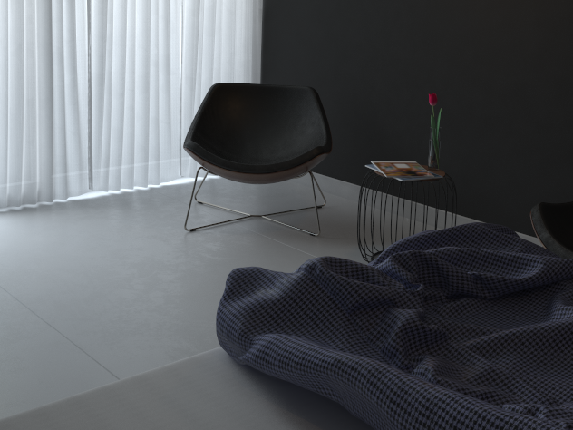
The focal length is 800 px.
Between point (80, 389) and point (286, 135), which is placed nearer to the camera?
point (80, 389)

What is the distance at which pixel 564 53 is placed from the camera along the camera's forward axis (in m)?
3.57

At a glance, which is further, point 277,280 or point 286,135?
point 286,135

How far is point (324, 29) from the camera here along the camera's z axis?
15.6 ft

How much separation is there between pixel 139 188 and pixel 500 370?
11.9 ft

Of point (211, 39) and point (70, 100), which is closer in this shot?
point (70, 100)

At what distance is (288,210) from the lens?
456 cm

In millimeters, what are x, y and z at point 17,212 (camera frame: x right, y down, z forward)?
(-1435, -17, 4356)

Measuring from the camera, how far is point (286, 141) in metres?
4.47

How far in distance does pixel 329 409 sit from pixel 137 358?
4.25 ft

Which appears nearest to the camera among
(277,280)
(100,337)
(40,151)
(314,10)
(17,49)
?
(277,280)

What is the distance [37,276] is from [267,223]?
1271 millimetres

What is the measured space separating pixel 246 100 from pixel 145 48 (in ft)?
2.25

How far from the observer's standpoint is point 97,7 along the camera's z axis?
4439 mm

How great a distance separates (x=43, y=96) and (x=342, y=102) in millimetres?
1696

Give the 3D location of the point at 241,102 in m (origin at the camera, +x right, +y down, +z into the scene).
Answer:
(-0.26, -0.65, 4.56)

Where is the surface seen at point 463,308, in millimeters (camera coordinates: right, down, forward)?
(406, 213, 1859)

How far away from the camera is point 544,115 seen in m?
3.71

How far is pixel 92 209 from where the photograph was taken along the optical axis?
4.46 m

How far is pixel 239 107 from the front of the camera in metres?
4.55

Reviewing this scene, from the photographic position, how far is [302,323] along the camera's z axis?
1.72 m

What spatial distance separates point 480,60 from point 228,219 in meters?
1.56

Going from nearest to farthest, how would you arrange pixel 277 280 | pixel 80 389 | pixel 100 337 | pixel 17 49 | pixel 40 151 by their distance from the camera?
1. pixel 277 280
2. pixel 80 389
3. pixel 100 337
4. pixel 17 49
5. pixel 40 151
